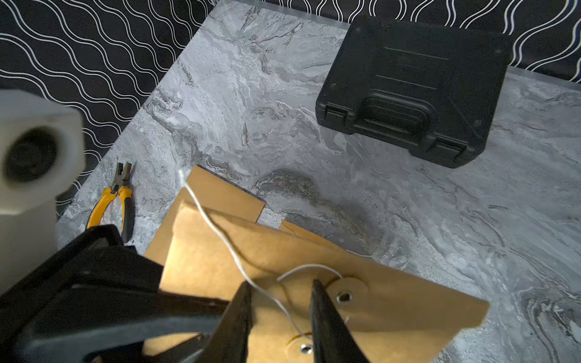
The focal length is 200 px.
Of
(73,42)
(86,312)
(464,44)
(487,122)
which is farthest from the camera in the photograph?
(73,42)

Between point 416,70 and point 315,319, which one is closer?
point 315,319

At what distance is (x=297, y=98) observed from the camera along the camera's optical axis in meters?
0.418

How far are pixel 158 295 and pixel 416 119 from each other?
350 millimetres

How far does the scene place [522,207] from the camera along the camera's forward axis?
0.940ft

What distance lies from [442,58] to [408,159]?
0.147 m

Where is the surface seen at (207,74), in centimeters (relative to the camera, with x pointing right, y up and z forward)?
(-17.9, 23.2, 49.1)

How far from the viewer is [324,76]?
1.374 ft

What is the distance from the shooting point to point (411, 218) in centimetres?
31.2

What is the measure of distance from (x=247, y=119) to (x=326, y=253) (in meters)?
0.380

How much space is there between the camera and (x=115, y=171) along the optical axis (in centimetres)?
44.4

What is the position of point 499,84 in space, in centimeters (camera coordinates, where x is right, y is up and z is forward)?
(30.0, 11.9, 27.8)

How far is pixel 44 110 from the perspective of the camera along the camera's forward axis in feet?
0.229

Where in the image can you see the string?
(217, 232)

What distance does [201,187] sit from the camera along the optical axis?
1.316ft

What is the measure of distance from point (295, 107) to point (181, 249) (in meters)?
0.373

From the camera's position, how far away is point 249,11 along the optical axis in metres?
0.523
